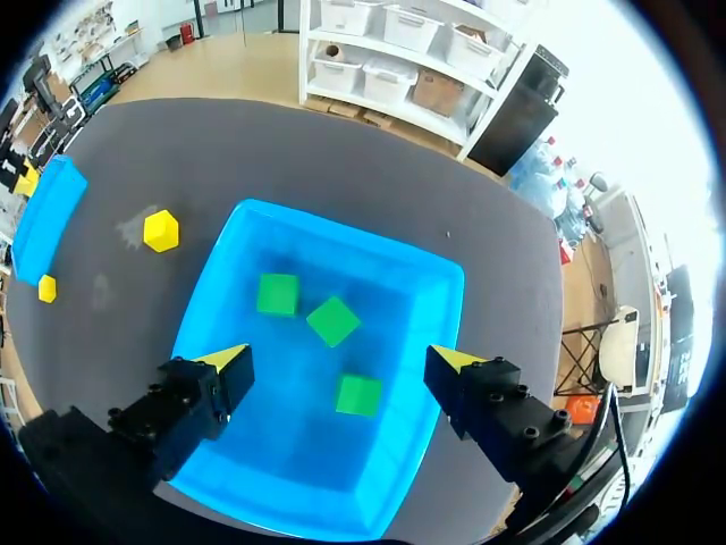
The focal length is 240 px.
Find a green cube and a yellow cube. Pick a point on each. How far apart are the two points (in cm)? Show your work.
Green cube: pixel (334, 320), depth ~ 16.8 cm
Yellow cube: pixel (160, 226), depth ~ 18.3 cm
Gap across the image ~ 19.4 cm
Depth gap = 18.3 - 16.8 = 1.5 cm
Distance = sqrt(gap across the image**2 + depth gap**2) = sqrt(19.4**2 + 1.5**2) = 19.5 cm
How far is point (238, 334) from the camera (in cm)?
18.5
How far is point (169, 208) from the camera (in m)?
0.221
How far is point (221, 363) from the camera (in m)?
0.076
